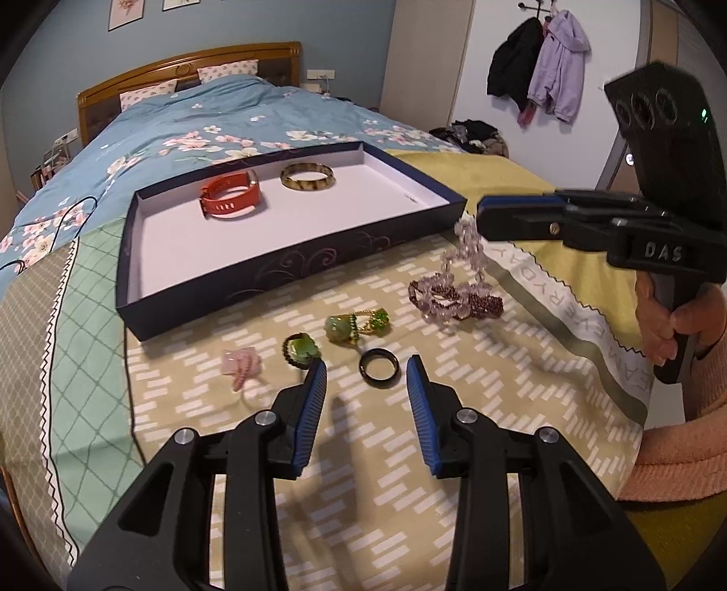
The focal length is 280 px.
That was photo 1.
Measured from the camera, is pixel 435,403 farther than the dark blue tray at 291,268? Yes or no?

no

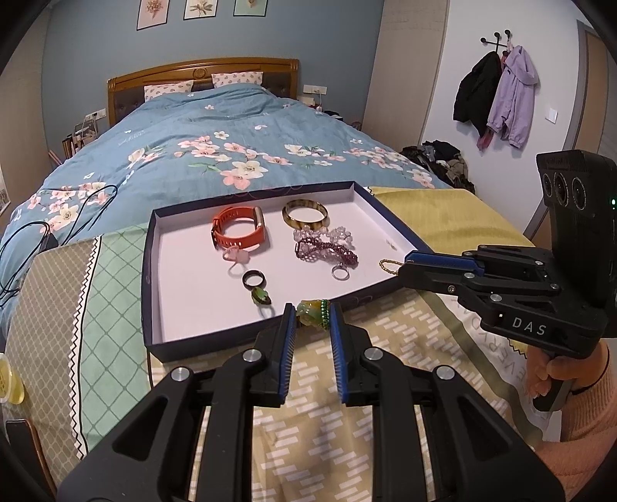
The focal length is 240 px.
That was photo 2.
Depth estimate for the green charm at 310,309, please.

around 4.8in

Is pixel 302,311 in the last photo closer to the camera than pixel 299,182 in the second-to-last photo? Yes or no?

yes

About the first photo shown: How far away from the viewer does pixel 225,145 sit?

around 21.4in

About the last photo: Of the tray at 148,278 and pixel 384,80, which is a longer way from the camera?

pixel 384,80

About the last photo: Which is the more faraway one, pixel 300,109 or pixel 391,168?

pixel 300,109

